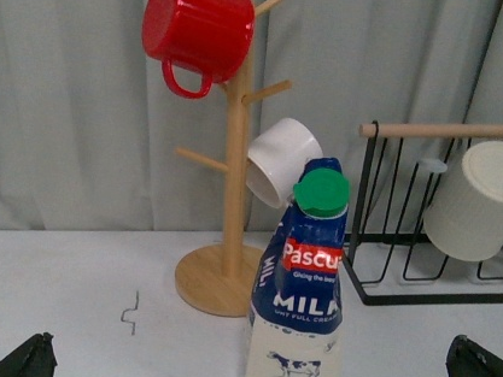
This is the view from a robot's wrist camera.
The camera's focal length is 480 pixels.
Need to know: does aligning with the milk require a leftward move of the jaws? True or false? false
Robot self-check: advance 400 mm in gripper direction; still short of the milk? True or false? false
